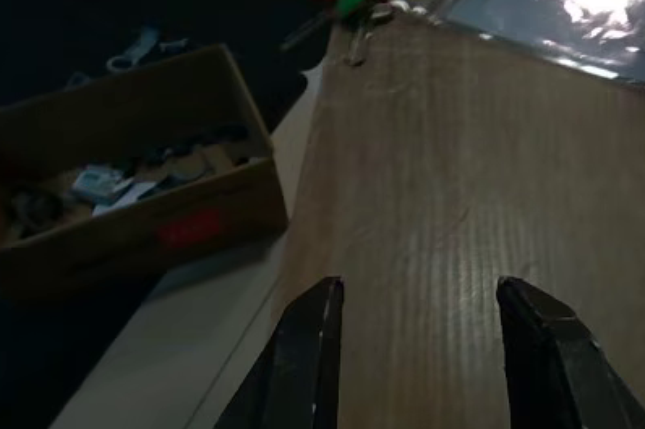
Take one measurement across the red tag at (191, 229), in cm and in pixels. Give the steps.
Real size ≈ 9.1 cm
Edges: (162, 241), (221, 219)
Size in the image = √((221 − 162)² + (241 − 219)²) = 63 px
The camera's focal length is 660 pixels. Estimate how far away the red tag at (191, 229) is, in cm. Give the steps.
Depth = focal length × real size / size in the image = 660 × 9.1 / 63 = 95.3 cm
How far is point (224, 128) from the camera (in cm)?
112.9
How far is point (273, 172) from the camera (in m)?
0.93
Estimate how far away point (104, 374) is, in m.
0.92
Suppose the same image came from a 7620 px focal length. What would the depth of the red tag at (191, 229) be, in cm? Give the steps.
Depth = focal length × real size / size in the image = 7620 × 9.1 / 63 = 1100.7 cm
